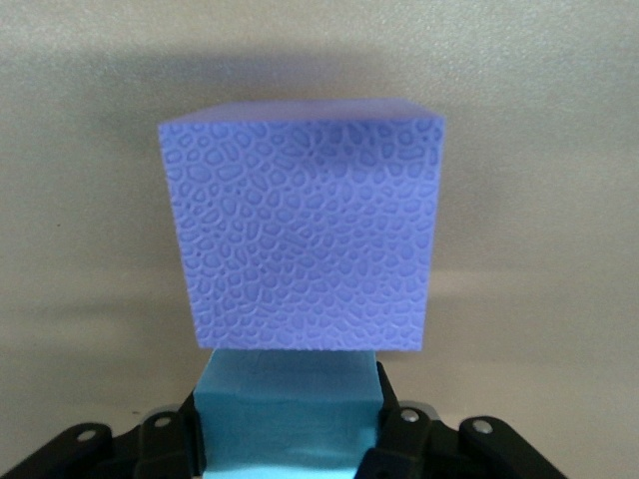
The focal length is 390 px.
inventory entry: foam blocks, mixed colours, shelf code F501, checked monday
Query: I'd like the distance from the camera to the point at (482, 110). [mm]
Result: 133 mm
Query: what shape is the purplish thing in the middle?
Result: a block, roughly a cube
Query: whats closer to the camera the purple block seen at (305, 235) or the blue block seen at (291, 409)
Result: The purple block
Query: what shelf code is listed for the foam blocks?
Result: F501
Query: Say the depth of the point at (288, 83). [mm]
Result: 133 mm
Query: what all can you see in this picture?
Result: a purplish-blue textured block, a light blue block, black gripper parts and a plain beige surface.
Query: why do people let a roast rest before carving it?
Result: resting helps the meat hold on to its juices when it's cut.
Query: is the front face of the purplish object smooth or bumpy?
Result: bumpy
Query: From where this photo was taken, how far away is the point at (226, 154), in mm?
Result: 80 mm
